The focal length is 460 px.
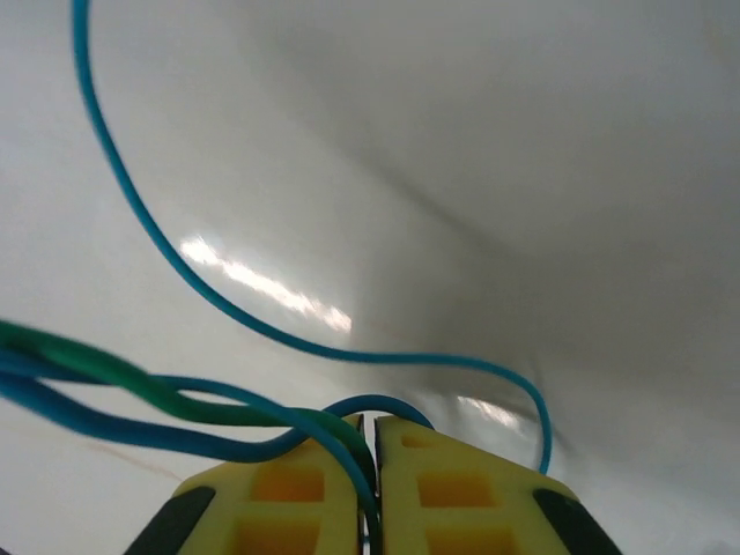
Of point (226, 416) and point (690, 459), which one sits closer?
point (226, 416)

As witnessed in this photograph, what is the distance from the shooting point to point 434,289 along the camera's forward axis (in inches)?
3.98

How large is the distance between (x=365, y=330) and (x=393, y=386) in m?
0.02

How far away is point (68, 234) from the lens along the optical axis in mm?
117

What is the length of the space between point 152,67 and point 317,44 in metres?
0.04

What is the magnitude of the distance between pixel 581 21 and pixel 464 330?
64mm

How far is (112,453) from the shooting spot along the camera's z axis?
0.448ft

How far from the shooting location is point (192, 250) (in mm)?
111

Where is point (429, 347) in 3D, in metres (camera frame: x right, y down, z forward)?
(0.014, 0.016, 0.105)

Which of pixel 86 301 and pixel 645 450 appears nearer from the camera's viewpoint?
pixel 645 450

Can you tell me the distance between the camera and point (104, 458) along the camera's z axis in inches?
5.43

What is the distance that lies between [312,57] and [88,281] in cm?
8.3

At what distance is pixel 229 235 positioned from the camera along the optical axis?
0.353 feet

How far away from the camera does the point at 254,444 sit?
0.222ft

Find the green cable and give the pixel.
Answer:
[116, 375]

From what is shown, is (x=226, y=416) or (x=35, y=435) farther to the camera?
(x=35, y=435)

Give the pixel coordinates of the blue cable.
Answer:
(177, 263)

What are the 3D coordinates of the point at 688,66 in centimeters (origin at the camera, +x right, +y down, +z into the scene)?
(5.7, -3.7, 8.0)

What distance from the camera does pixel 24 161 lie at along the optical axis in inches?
4.47
